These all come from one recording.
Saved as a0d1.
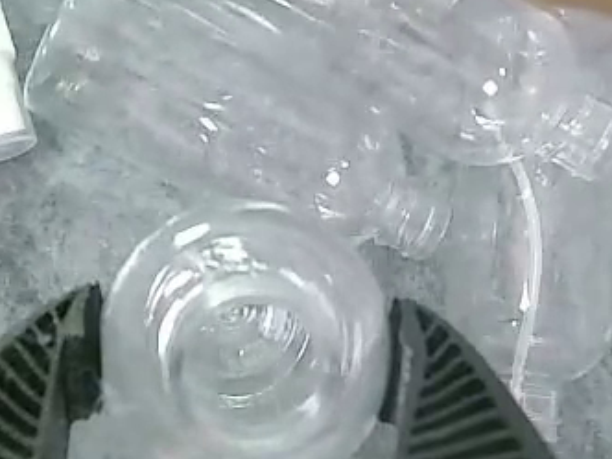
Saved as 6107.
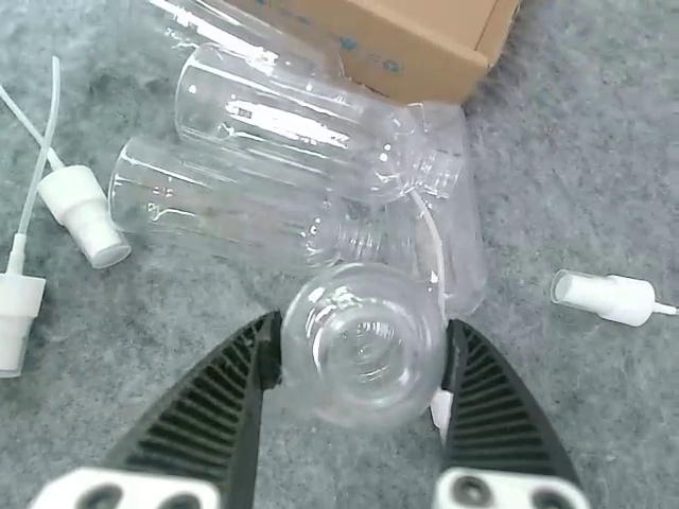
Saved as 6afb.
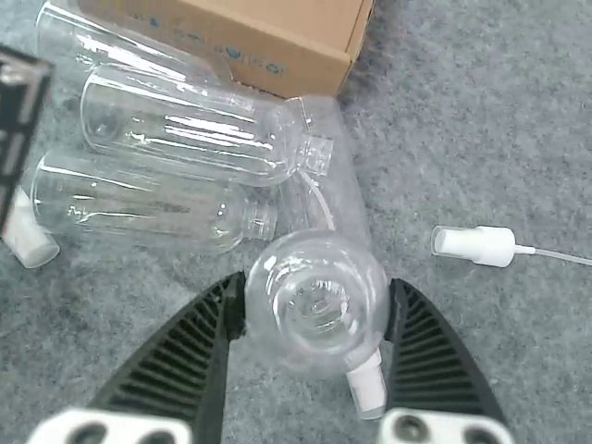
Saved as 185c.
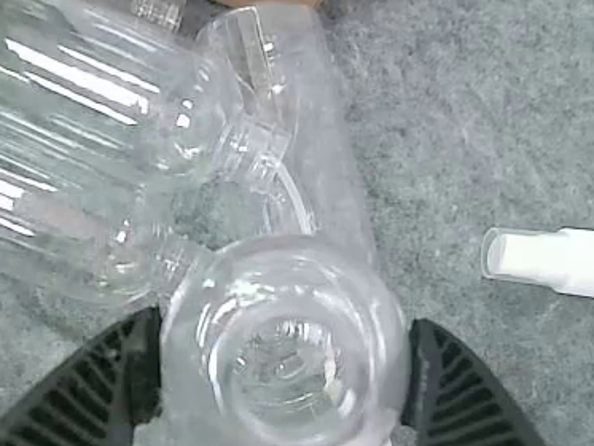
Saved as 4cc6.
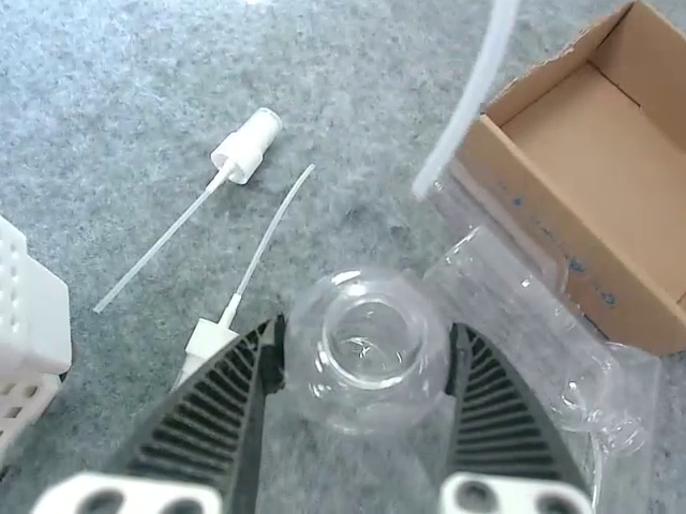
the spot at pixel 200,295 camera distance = 249 mm
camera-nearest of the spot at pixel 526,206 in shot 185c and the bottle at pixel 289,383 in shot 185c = the bottle at pixel 289,383 in shot 185c
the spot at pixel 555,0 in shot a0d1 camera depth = 250 mm
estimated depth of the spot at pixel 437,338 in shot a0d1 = 128 mm
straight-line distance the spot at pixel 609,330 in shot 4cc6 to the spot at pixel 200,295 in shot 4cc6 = 220 mm
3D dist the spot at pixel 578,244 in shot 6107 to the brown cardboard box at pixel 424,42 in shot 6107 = 131 mm
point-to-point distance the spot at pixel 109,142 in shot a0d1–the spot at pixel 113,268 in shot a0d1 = 35 mm
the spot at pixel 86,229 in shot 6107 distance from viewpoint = 203 mm
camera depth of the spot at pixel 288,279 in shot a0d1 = 134 mm
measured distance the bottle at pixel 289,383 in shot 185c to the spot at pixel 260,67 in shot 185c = 122 mm
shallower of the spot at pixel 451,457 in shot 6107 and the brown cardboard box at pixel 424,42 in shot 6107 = the spot at pixel 451,457 in shot 6107
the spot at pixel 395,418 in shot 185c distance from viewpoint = 131 mm
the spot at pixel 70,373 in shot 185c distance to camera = 109 mm
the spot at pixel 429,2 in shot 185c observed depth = 278 mm
